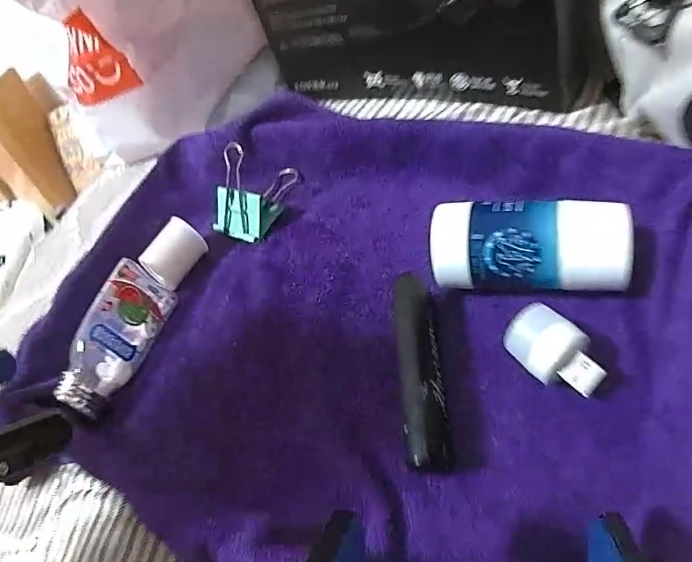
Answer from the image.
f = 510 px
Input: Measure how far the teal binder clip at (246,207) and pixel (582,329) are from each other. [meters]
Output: 0.188 meters.
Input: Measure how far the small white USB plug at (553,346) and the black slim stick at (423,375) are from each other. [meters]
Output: 0.046 meters.
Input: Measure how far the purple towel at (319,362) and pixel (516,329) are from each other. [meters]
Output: 0.085 meters.
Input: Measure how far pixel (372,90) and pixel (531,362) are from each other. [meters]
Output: 0.251 meters.
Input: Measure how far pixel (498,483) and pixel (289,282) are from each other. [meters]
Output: 0.141 meters.
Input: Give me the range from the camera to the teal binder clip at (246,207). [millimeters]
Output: 279 millimeters.
